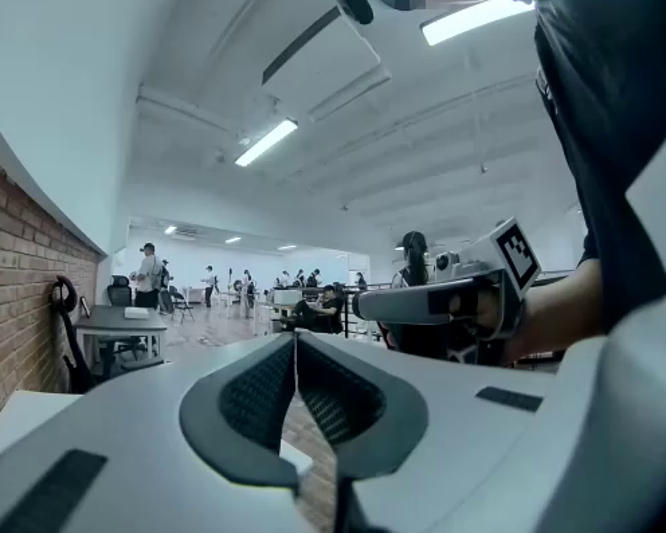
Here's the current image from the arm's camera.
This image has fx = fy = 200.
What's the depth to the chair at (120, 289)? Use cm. Around 195.4 cm.
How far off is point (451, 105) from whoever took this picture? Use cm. The depth is 217.6 cm.
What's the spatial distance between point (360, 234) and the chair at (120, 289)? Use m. My estimate is 5.636 m.
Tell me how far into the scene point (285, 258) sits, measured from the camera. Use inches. It's 214.9 in away.
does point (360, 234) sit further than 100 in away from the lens Yes
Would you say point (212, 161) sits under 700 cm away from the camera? Yes
